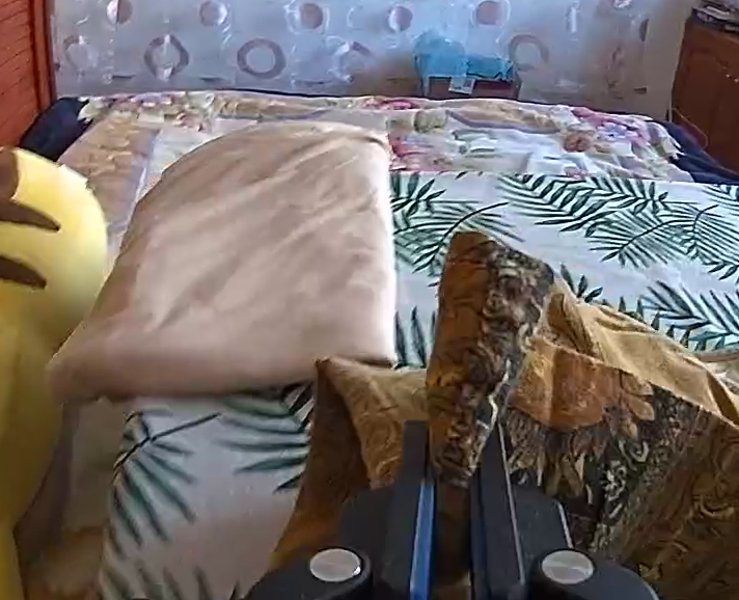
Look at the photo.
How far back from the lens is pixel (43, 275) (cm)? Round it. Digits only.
48
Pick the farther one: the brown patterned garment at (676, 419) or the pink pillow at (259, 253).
pink pillow
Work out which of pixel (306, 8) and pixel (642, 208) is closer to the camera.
pixel (642, 208)
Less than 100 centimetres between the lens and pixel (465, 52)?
No.
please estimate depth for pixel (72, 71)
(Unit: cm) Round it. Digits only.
185
